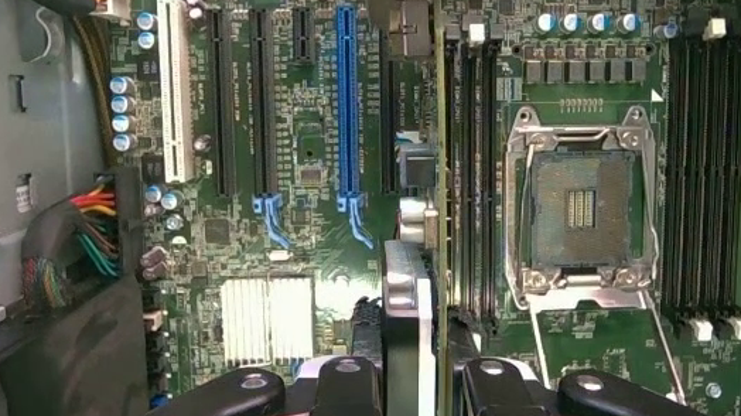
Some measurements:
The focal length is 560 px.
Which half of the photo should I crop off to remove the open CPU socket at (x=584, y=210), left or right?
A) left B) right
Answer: B
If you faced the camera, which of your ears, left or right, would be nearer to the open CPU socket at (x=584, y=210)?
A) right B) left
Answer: B
